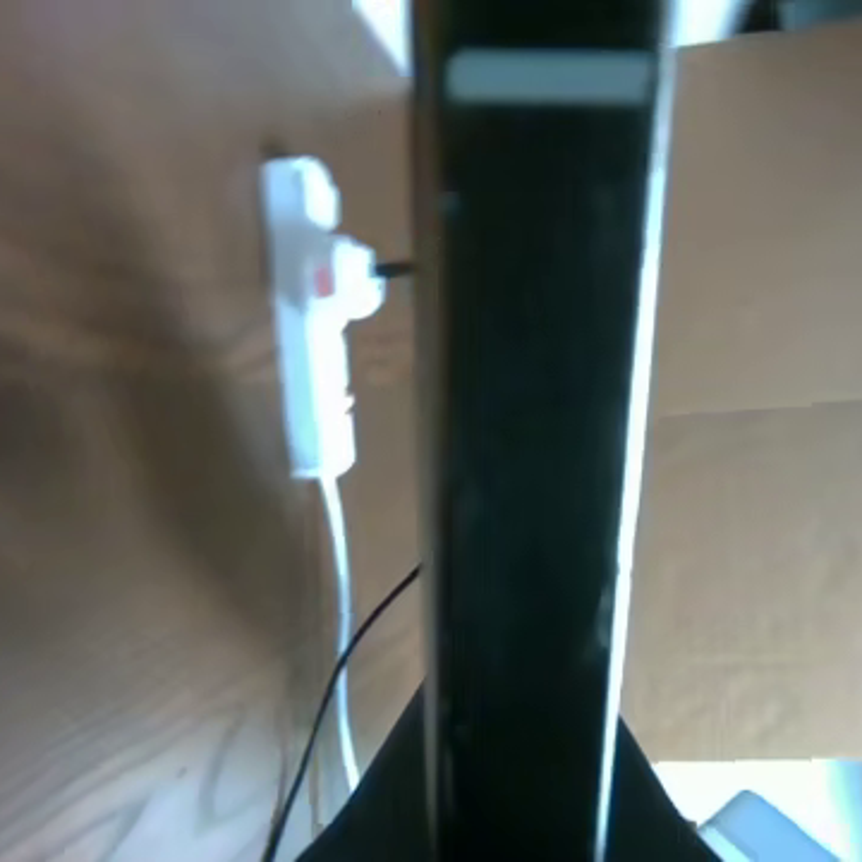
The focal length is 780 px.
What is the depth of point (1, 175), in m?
0.28
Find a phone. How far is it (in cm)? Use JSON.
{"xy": [542, 432], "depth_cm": 4.8}
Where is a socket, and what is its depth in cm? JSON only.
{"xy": [307, 312], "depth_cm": 51.3}
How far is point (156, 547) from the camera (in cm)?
36.0
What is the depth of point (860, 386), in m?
0.88
